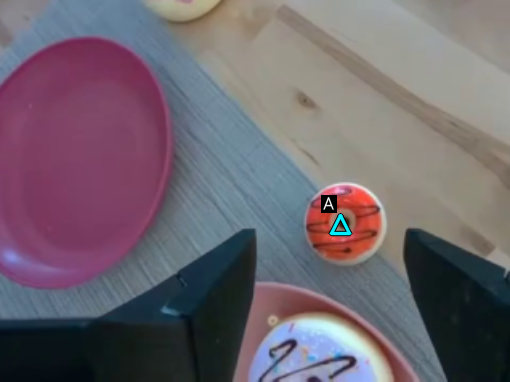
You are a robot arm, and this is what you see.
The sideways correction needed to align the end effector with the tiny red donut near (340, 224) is 12 millimeters right.
